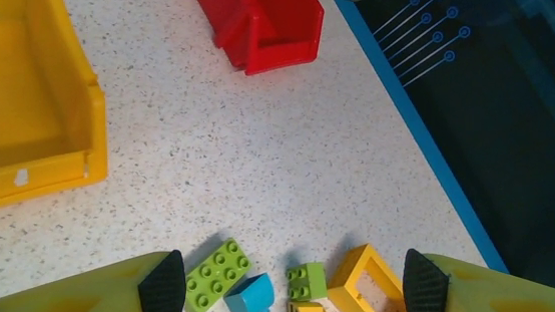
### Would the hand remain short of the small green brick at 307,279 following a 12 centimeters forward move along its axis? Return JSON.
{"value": true}

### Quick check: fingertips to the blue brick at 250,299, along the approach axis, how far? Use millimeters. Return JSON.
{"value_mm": 153}

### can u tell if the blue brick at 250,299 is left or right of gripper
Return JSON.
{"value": "left"}

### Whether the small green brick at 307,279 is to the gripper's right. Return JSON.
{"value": true}

